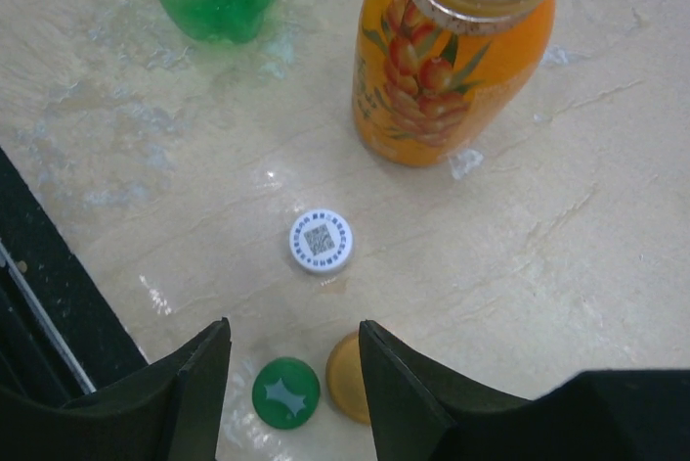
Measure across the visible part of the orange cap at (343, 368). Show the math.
Actual size ~ 3.3 cm
Edge pixels: (340, 341), (350, 418)
Apparent size = sqrt((350 - 340)**2 + (418 - 341)**2) = 78 px
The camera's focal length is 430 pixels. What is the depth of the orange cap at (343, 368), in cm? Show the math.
Depth = focal length * actual size / apparent size = 430 * 3.3 / 78 = 18.2 cm
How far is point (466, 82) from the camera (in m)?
0.129
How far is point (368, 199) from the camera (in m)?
0.207
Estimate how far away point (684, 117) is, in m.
0.200
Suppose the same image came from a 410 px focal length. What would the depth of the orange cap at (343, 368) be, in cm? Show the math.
Depth = focal length * actual size / apparent size = 410 * 3.3 / 78 = 17.3 cm
